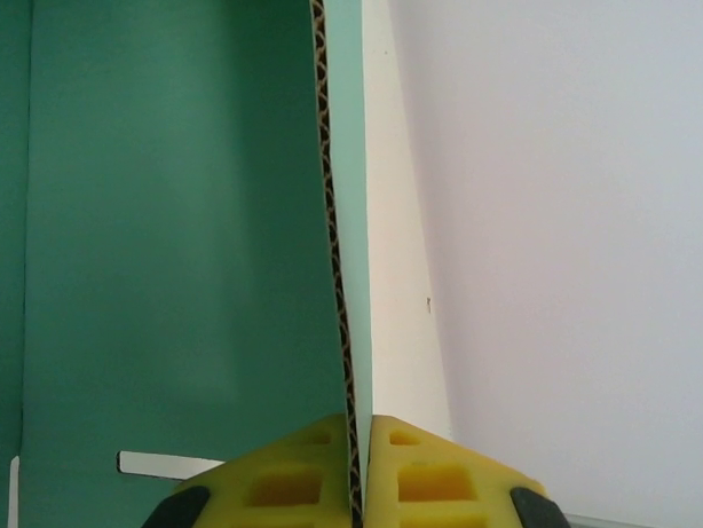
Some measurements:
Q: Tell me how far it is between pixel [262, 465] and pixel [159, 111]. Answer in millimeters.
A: 93
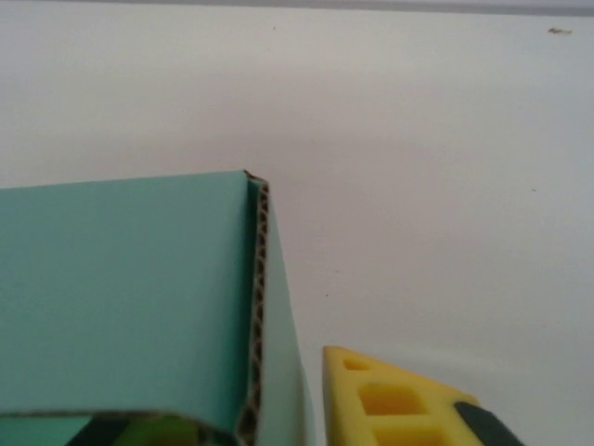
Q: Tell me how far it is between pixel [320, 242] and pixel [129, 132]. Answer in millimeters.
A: 199
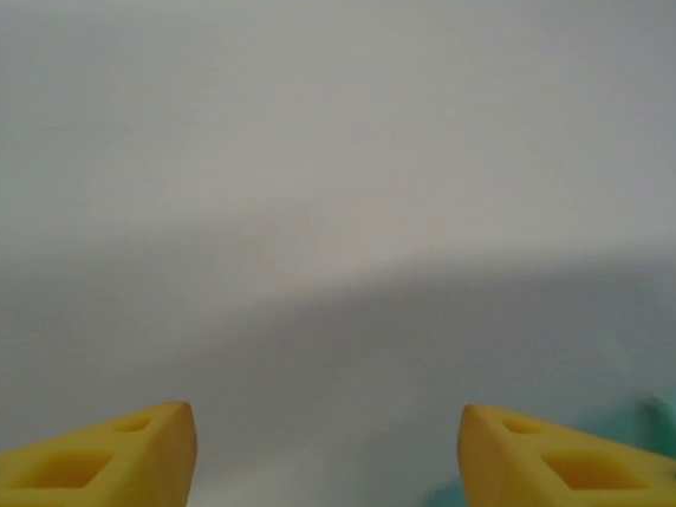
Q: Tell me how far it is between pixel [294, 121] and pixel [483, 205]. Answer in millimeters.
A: 113
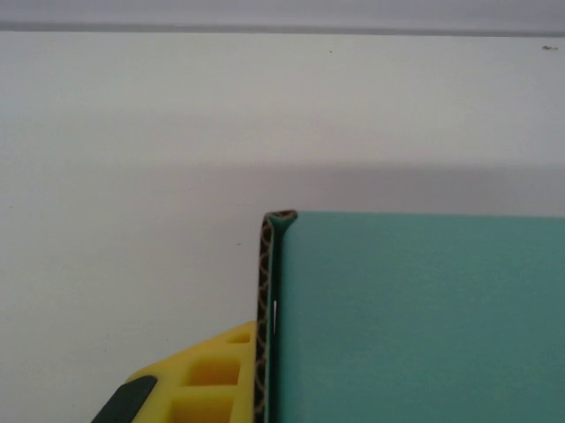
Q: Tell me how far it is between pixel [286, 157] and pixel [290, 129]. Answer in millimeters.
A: 33
